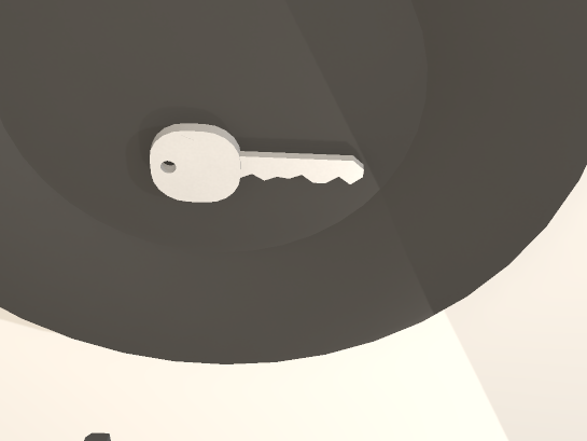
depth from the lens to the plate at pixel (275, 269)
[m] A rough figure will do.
approximately 0.22 m
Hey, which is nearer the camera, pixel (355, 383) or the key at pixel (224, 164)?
the key at pixel (224, 164)
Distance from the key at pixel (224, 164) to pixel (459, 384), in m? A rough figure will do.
approximately 0.13 m
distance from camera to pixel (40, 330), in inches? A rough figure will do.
approximately 10 in
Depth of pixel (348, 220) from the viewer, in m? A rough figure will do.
approximately 0.21 m
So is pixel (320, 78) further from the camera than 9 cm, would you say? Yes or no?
yes
